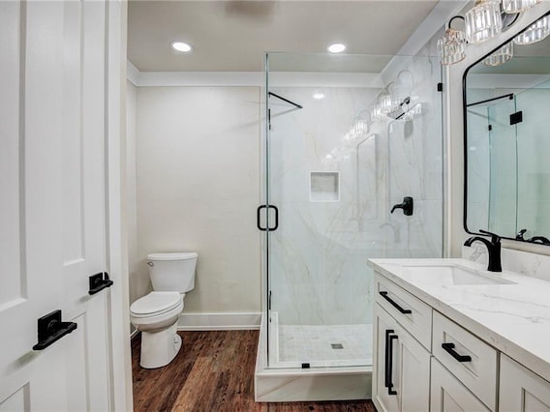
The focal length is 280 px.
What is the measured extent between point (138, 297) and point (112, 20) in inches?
94.3

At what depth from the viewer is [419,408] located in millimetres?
1028

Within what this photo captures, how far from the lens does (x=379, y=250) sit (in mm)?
2346

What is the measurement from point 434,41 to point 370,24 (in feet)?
1.50

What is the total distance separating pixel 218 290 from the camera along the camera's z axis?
9.14 ft

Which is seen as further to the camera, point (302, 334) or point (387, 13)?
point (302, 334)

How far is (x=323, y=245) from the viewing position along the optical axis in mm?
2440

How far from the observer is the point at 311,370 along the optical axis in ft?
5.66

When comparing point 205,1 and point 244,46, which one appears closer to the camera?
point 205,1

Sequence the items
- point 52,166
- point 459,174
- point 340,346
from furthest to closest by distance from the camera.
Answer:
point 340,346, point 459,174, point 52,166

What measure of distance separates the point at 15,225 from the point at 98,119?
19.5 inches

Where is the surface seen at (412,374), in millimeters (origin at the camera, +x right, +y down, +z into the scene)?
(558, 685, 1103)

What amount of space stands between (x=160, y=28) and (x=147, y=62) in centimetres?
60

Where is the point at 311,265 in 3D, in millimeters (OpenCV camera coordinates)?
(327, 529, 2455)

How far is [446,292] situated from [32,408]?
4.04 feet

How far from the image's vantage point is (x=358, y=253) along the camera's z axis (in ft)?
7.86

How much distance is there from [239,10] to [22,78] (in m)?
1.54

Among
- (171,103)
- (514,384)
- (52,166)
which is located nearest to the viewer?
(514,384)

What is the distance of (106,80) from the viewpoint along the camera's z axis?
1.07 meters

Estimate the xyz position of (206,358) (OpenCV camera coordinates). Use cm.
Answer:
(-54, 121, 224)

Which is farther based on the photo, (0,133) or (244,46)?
(244,46)

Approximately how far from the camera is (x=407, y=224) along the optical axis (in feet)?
7.19

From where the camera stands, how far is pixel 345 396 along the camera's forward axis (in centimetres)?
170
